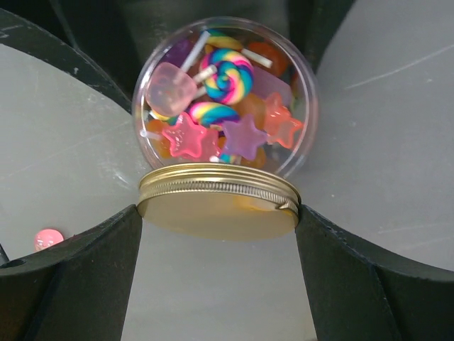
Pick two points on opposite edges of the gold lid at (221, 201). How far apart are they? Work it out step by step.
True span ~ 7.5 cm
Edge pixels: (139, 195), (299, 207)
Span in pixels = sqrt((299 - 139)**2 + (207 - 195)**2) = 160 px
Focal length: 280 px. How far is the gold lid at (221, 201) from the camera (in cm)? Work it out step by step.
Distance from the camera = focal length * true span / span in pixels = 280 * 7.5 / 160 = 13.1 cm
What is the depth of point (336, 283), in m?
0.095
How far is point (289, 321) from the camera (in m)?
0.261
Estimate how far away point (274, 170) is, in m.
0.146
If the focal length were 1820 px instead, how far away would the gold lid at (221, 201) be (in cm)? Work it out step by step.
Distance from the camera = focal length * true span / span in pixels = 1820 * 7.5 / 160 = 85.3 cm
